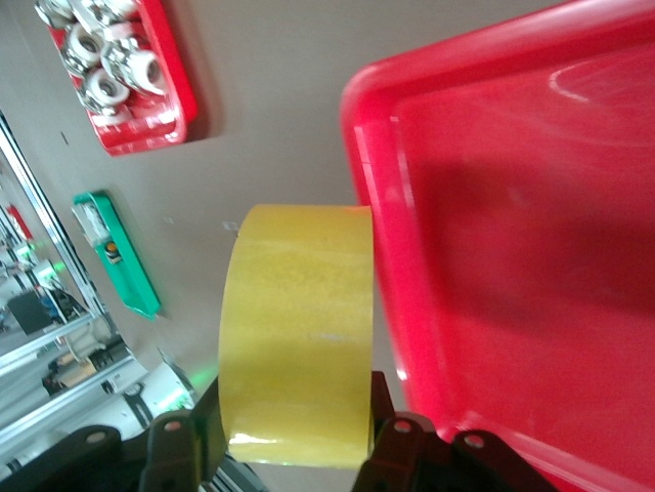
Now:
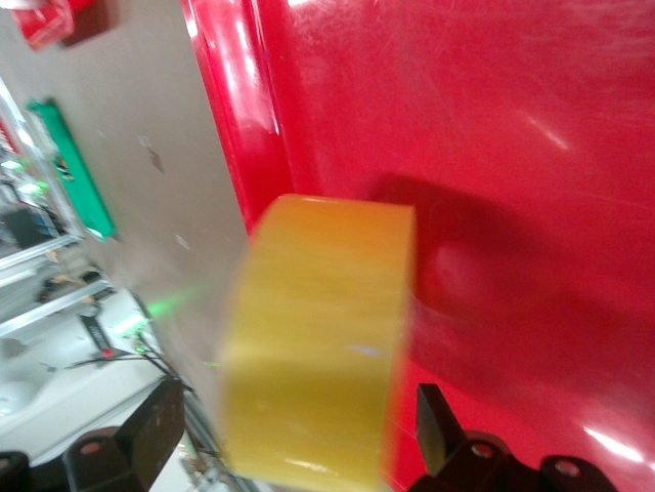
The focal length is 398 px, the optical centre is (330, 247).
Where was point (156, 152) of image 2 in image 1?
hidden
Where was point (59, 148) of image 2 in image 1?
[112, 234]
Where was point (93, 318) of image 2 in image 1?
[138, 395]
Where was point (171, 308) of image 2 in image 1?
hidden
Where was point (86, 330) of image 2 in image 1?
[131, 408]
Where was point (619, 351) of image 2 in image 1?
out of view
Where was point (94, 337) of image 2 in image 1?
[139, 415]
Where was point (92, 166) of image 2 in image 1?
[145, 248]
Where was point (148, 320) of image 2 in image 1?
[190, 392]
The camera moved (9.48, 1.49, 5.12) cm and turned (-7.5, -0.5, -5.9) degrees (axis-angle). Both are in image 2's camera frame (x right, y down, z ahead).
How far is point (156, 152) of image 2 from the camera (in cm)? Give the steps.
In image 1: hidden, so can't triangulate
Depth ≈ 43.8 cm
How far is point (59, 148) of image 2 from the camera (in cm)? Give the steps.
In image 1: (112, 234)
Lens distortion: small
Without the rotation = (112, 234) rotated by (7.5, 0.5, 5.9) degrees = (118, 159)
Disparity in x = 118 - 59 = 59 px
Pixels from centre = 118 - 330 = -212 px
Depth = (focal length × move right - pixels from centre × move ahead) / disparity = (398 × 9.48 - (-212) × 5.12) / 59 = (3773.04 - (-1085.44)) / 59 = 4858.48 / 59 = 82.3 cm
